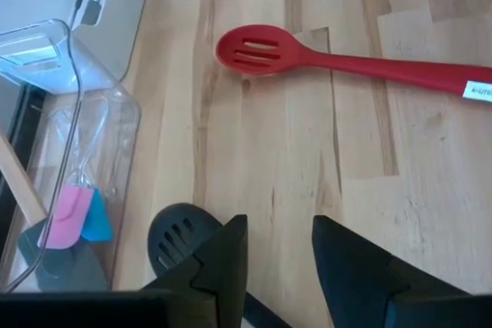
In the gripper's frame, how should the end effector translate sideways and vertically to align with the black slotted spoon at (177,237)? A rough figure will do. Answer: 7 centimetres to the left, 8 centimetres down
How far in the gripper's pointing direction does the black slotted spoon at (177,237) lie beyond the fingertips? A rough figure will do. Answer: 12 centimetres
